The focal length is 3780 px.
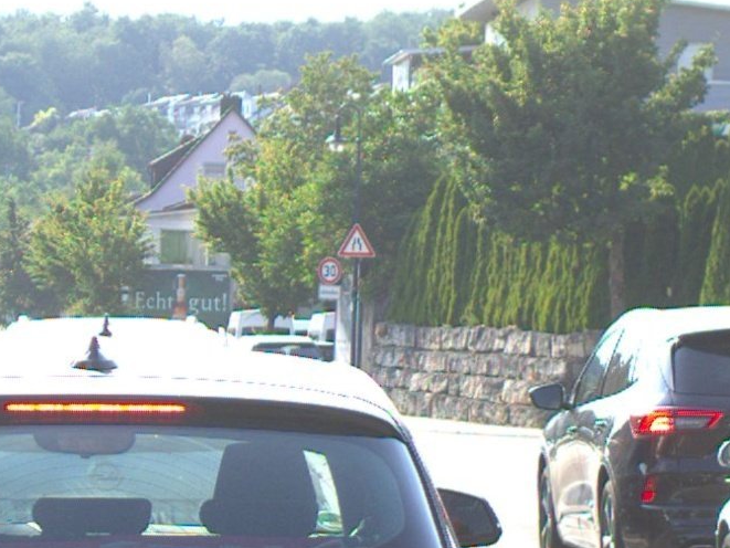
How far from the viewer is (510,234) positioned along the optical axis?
7770 cm

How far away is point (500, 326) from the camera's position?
7635 cm

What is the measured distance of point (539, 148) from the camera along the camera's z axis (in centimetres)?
6403

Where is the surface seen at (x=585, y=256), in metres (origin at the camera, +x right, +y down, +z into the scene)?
(4.07, -0.32, 70.47)

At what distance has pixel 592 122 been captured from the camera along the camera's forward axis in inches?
2497

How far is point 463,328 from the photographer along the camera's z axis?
8028cm

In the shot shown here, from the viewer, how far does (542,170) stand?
6356 centimetres

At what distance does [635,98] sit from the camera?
207 ft

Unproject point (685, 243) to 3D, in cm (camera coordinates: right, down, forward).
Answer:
(561, -53, 6696)

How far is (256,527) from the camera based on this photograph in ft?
22.9

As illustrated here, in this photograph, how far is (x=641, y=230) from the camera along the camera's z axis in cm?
6458
